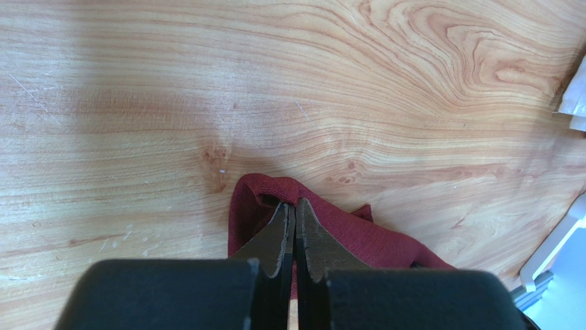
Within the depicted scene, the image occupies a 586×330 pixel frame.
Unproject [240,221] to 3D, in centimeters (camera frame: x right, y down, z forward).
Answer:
(-3.1, 2.9, 16.4)

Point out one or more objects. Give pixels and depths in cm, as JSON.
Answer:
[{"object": "napkin", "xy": [371, 237], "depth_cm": 21.7}]

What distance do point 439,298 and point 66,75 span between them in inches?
5.12

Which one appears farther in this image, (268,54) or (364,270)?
(268,54)

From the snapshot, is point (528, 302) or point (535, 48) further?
point (528, 302)

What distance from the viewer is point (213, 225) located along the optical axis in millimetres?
160

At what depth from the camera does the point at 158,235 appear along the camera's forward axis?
146 millimetres

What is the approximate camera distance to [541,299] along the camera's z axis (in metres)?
0.720

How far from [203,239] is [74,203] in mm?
62

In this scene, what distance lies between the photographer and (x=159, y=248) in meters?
0.149

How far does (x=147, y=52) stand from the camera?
0.114 metres

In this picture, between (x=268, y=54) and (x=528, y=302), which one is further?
(x=528, y=302)

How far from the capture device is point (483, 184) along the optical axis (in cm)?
31.6

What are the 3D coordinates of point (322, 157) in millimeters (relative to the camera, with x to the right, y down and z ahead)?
(15, -6, 182)

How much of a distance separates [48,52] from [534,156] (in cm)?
45.4

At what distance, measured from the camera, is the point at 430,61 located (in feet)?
0.650

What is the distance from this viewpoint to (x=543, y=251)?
0.532 meters

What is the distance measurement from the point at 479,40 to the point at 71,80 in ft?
0.818
